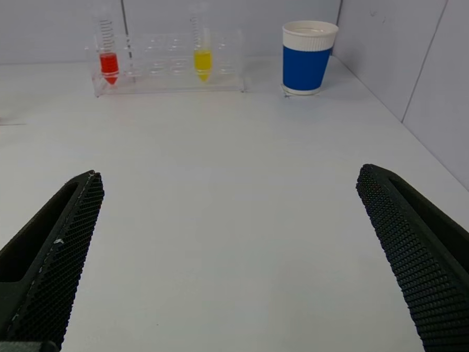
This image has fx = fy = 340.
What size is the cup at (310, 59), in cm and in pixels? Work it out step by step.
Real size: about 11.0 cm
Endpoints: (310, 21), (310, 94)
Apparent size = 94 - 21 = 73 px
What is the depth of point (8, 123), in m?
0.475
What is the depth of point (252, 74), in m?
0.591
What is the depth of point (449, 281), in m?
0.077
